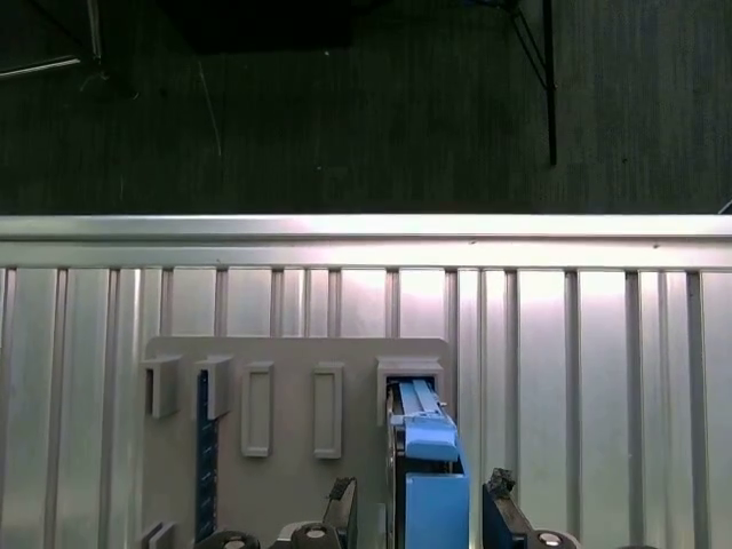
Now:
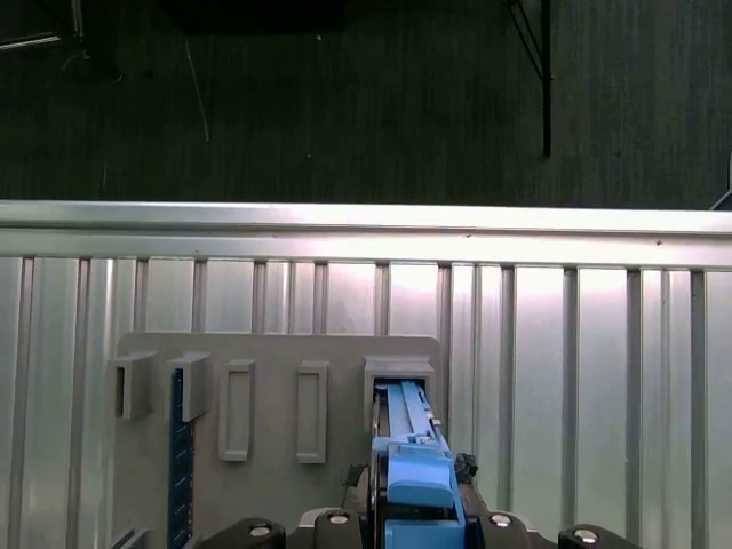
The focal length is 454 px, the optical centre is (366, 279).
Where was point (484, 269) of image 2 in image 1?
[488, 273]
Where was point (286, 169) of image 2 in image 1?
[296, 182]
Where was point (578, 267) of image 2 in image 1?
[578, 269]
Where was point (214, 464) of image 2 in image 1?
[237, 460]
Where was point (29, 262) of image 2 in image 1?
[63, 273]
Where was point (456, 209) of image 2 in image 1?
[461, 218]
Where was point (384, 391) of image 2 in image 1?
[397, 385]
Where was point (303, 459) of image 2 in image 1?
[320, 454]
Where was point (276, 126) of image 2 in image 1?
[286, 140]
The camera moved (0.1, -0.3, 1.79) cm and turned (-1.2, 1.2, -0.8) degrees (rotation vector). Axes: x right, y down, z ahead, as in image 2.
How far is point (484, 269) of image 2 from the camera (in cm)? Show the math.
Same point in image 1: (488, 273)
Lens distortion: small
With the camera's turn undone = (488, 273) rotated by (1.2, -1.2, 0.8) degrees = (478, 265)
Parallax in x = 478 − 484 = -6 px, too small to triangulate
Estimated depth ≈ 28.6 cm
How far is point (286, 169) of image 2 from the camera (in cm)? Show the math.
Same point in image 1: (296, 182)
Lens distortion: small
With the camera's turn undone = (296, 182) rotated by (1.2, -1.2, 0.8) degrees = (287, 171)
Parallax in y = 171 − 169 = 2 px, too small to triangulate
Estimated depth ≈ 108.7 cm
